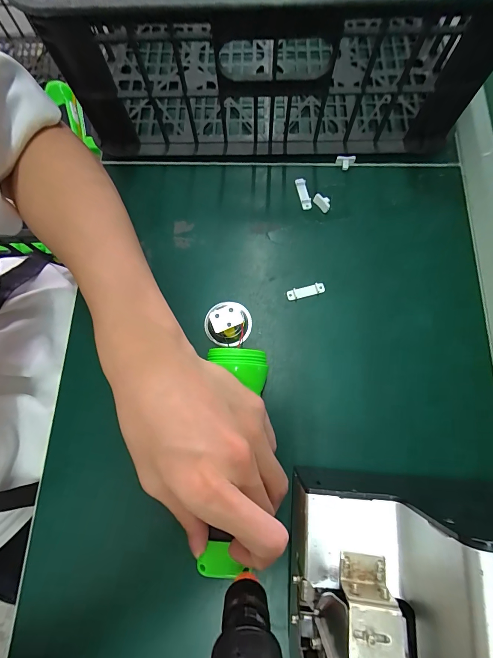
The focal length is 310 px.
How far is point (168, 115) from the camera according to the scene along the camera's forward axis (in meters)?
0.36

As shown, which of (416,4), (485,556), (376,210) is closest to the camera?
(485,556)

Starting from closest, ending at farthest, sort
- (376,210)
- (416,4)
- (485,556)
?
1. (485,556)
2. (416,4)
3. (376,210)

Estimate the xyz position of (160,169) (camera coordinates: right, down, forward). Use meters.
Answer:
(-0.098, -0.181, 0.350)

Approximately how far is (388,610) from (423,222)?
31.7 cm

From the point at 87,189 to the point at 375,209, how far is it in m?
0.27

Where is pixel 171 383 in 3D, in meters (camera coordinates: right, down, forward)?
(-0.047, 0.034, 0.194)

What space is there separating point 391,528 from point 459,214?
30.2cm

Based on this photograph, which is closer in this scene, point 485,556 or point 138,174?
point 485,556

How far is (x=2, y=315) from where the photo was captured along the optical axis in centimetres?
32.8

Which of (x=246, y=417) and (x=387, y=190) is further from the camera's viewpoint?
(x=387, y=190)

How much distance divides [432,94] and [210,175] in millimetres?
223

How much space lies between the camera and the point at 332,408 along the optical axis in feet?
0.92

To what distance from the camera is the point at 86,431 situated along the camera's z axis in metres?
0.27

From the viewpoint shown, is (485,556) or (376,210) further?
(376,210)

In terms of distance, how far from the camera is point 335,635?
0.17m

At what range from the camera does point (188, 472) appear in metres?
0.17

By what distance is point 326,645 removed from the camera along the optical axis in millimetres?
161

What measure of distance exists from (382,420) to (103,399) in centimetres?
24.7

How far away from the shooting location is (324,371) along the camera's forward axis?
0.29 m

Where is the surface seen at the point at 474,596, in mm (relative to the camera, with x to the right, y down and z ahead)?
(87, 102, 117)

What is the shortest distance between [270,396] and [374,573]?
138 mm

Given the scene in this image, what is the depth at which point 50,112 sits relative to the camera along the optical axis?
0.850 ft
